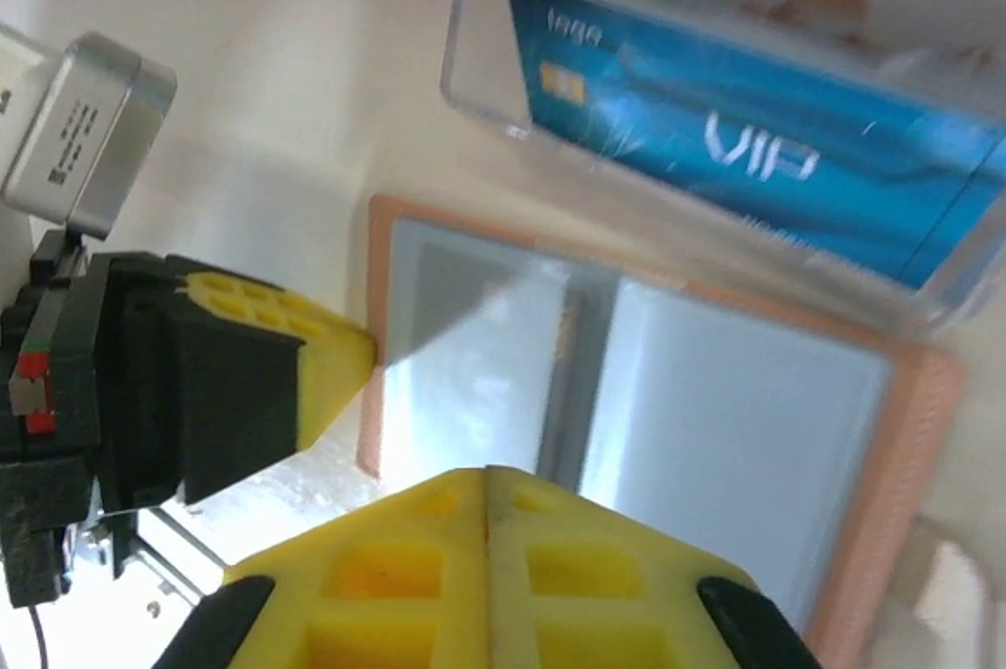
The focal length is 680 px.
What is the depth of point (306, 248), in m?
0.242
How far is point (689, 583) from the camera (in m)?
0.062
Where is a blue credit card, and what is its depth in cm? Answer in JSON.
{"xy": [875, 177], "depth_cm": 11.5}
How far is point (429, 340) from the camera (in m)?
0.205
